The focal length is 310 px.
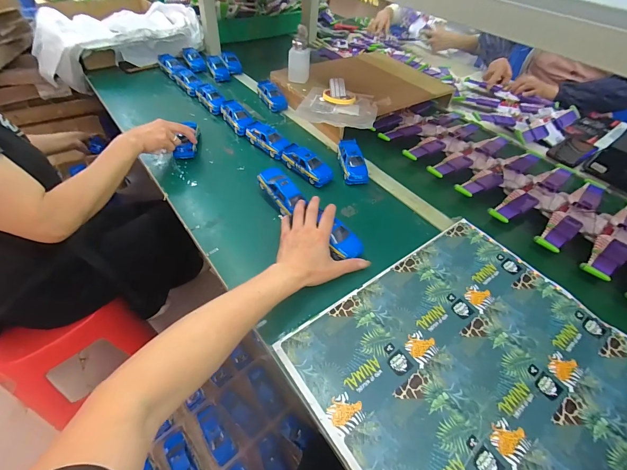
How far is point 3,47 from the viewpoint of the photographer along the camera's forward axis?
3.577 ft

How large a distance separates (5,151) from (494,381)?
2.616 feet

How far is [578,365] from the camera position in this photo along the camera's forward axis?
0.439m

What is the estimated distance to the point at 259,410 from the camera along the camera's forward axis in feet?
2.571

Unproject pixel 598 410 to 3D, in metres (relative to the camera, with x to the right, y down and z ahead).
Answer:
(0.372, 0.229, 0.400)

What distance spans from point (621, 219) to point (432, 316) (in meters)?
0.495

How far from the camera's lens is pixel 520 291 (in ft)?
1.698

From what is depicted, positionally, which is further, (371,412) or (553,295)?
(553,295)

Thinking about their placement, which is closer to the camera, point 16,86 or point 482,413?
point 482,413

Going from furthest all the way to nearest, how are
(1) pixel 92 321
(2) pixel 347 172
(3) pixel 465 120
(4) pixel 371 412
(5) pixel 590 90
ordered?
(5) pixel 590 90
(3) pixel 465 120
(1) pixel 92 321
(2) pixel 347 172
(4) pixel 371 412

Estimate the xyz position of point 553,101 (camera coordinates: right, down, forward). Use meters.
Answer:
(0.804, -0.448, 1.024)

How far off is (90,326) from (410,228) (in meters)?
0.774

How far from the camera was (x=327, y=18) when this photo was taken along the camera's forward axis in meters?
1.579

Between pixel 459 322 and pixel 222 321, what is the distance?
0.356m

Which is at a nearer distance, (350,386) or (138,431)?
(138,431)

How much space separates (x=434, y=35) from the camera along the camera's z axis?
1.303 metres

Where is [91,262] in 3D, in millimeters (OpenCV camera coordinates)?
(-478, 59, 659)

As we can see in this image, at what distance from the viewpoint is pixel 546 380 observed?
423 millimetres

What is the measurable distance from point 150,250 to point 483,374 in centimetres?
79.2

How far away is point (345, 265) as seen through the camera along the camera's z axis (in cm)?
50.8

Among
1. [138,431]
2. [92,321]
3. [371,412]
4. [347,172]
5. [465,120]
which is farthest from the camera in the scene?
[465,120]

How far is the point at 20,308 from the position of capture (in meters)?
0.612

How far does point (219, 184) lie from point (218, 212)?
0.082 metres
